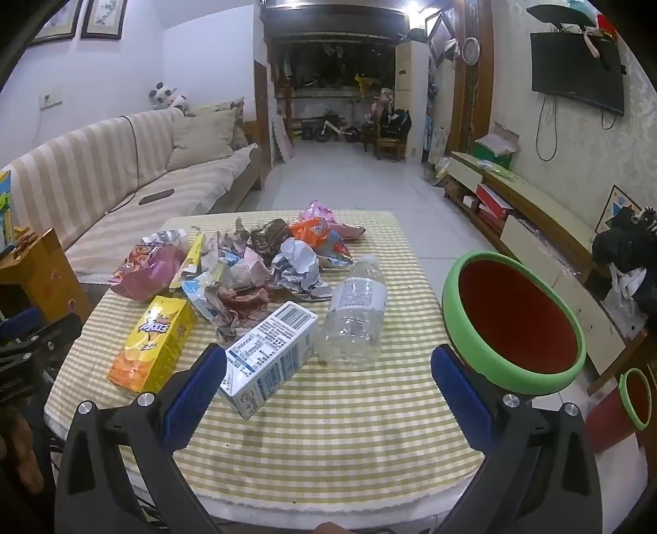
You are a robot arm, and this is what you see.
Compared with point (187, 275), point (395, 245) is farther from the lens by 0.14 m.
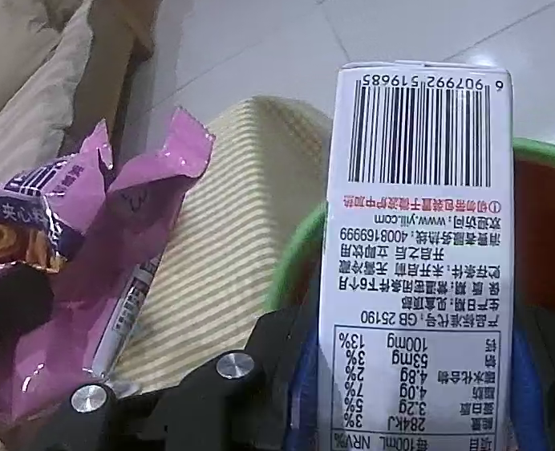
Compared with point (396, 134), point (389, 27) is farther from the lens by 1.11 m.
